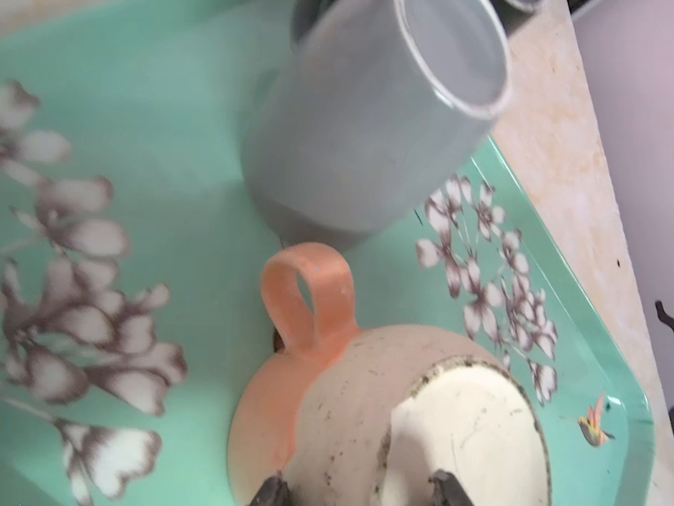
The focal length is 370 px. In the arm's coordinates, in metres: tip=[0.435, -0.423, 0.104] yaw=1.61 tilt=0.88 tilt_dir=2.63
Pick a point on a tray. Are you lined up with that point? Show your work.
Tray: pixel (44, 241)
Going straight down, the gripper lands at: (354, 503)
Error right in the image ≈ -0.082 m
Error up in the image ≈ 0.076 m
Image right, in the arm's axes = (cos(yaw), sin(yaw)) = (cos(1.61), sin(1.61)) = (-0.039, 0.999)
Image up, in the arm's axes = (-sin(yaw), cos(yaw)) = (-0.999, -0.039)
Move = error right × image right + error up × image up = -0.082 × (-0.039, 0.999) + 0.076 × (-0.999, -0.039) = (-0.073, -0.085) m
New position = tip + move = (0.435, -0.423) + (-0.073, -0.085) = (0.362, -0.508) m
Length of the move = √((-0.073)² + (-0.085)²) = 0.112 m
Lined up (within 0.02 m)? 0.112 ≥ 0.02, so no
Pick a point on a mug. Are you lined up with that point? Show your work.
Mug: pixel (386, 100)
Going straight down, the gripper lands at: (354, 503)
Error right in the image ≈ 0.004 m
Error up in the image ≈ 0.105 m
Image right, in the arm's axes = (cos(yaw), sin(yaw)) = (cos(1.61), sin(1.61)) = (-0.039, 0.999)
Image up, in the arm's axes = (-sin(yaw), cos(yaw)) = (-0.999, -0.039)
Move = error right × image right + error up × image up = 0.004 × (-0.039, 0.999) + 0.105 × (-0.999, -0.039) = (-0.105, 0.000) m
New position = tip + move = (0.435, -0.423) + (-0.105, 0.000) = (0.330, -0.423) m
Length of the move = √((-0.105)² + 0.000²) = 0.105 m
Lined up (within 0.02 m)? 0.105 ≥ 0.02, so no
